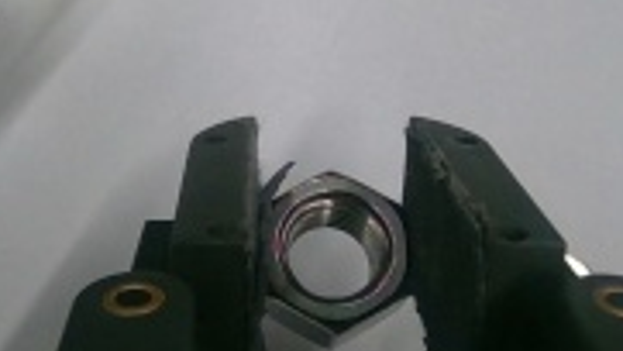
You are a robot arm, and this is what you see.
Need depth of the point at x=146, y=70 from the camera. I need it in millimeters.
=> 142 millimetres
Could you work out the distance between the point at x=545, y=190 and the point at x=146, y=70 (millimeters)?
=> 81 millimetres
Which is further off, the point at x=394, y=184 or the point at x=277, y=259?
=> the point at x=394, y=184
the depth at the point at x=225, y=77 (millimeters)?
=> 145 millimetres
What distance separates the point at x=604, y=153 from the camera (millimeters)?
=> 156 millimetres
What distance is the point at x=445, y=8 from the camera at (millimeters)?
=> 164 millimetres
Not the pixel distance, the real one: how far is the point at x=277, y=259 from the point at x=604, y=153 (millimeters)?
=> 90 millimetres
